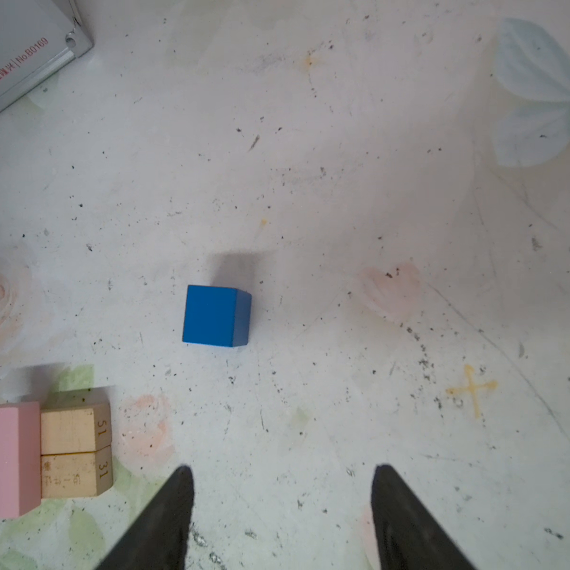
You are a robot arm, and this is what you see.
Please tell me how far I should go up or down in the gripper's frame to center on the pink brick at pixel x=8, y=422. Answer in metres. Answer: down by 0.059 metres
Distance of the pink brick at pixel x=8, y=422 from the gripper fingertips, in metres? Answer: around 0.192 metres
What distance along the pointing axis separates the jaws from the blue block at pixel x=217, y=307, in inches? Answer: around 3.6 inches
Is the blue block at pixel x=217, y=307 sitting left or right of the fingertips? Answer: left
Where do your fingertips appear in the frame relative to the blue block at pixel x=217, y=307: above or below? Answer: below
